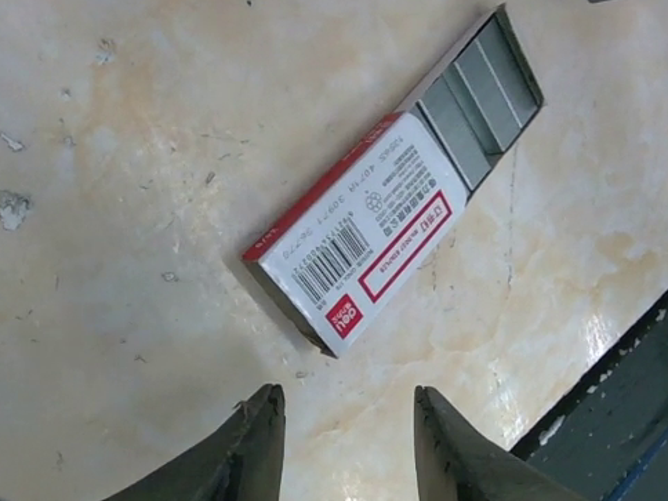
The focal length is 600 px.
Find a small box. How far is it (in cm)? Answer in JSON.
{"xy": [344, 247], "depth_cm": 17.1}
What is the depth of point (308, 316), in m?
0.166
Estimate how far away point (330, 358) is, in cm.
18.8
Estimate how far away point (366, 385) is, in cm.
19.8
